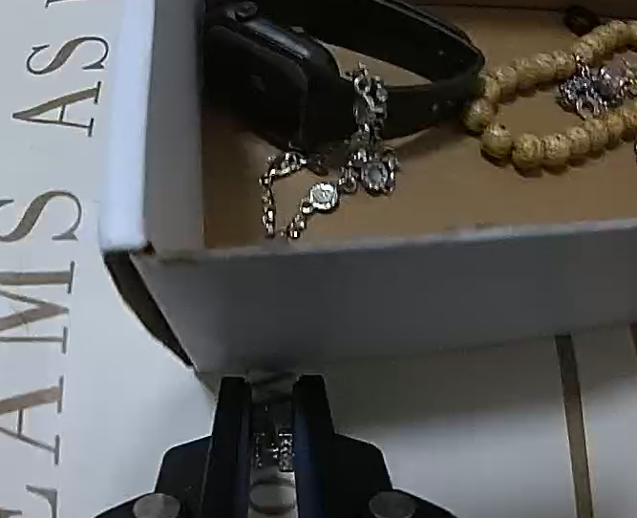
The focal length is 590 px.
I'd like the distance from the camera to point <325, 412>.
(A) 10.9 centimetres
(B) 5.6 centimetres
A
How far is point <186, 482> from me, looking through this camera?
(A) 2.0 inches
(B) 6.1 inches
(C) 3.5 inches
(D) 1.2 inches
C
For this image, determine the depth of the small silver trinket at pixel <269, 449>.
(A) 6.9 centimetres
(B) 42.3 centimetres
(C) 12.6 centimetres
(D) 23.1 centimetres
C
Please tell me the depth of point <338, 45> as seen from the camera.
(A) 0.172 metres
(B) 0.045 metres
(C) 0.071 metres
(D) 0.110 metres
A
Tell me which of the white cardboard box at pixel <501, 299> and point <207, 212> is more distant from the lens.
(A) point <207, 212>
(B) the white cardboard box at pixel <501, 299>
A
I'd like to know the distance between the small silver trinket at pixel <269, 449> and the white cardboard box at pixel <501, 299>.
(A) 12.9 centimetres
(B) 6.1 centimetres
B
